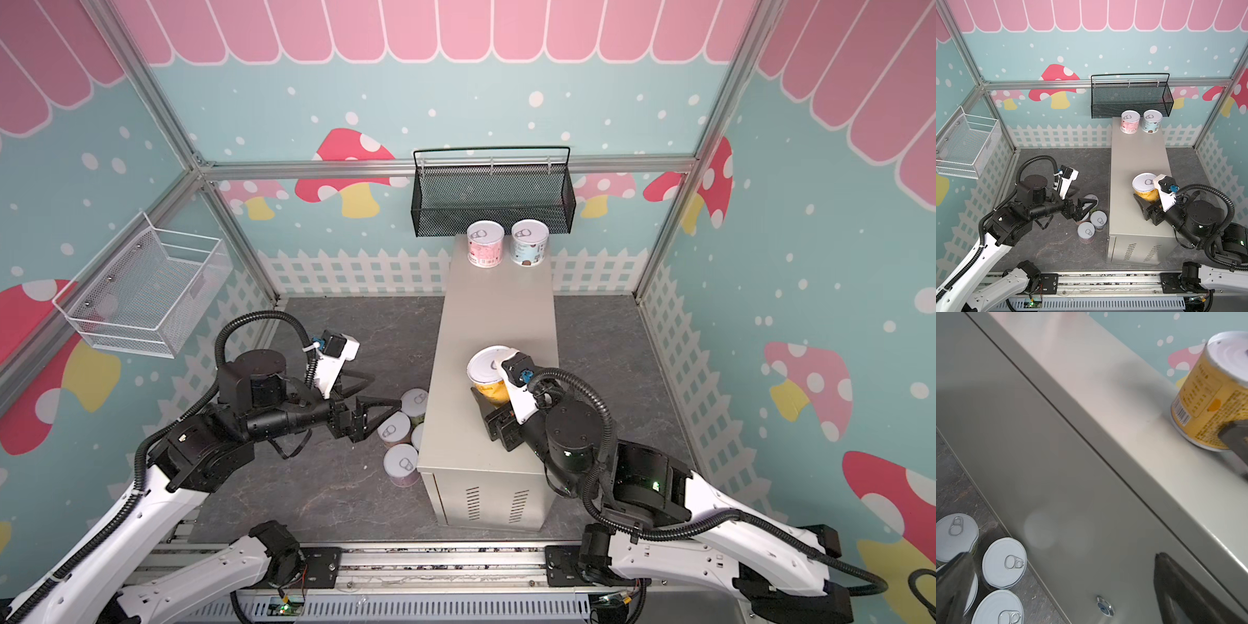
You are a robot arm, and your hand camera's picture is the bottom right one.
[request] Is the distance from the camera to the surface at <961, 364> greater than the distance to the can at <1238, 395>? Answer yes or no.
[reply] Yes
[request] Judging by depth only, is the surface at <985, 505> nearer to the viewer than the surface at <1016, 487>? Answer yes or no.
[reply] No
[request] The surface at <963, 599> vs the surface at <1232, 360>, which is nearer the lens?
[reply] The surface at <963, 599>.
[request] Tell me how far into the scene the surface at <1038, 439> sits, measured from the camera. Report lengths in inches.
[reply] Somewhere near 7.5 inches.
